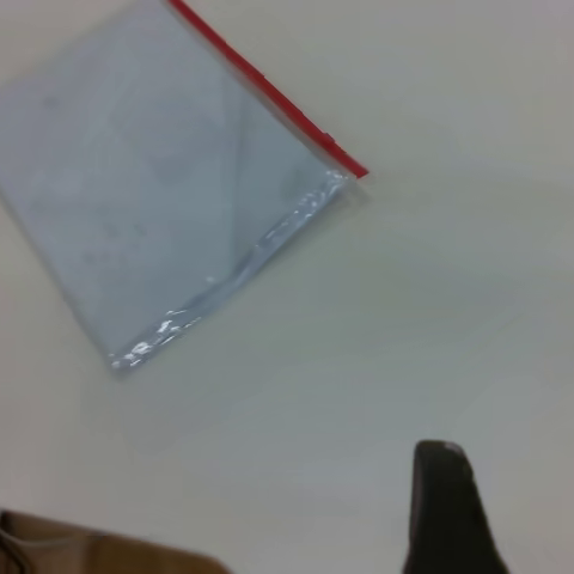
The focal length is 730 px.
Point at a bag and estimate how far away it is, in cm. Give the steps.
Location: (146, 166)
Edges: (35, 249), (274, 86)
Size in the image = √((274 − 35)² + (249 − 86)²) = 289 px
Real size ≈ 23.2 cm
Distance = focal length × real size ÷ size in the image = 730 × 23.2 ÷ 289 = 58.6 cm
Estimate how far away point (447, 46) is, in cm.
59.7
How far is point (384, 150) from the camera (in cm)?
56.4
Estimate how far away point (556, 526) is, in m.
0.436
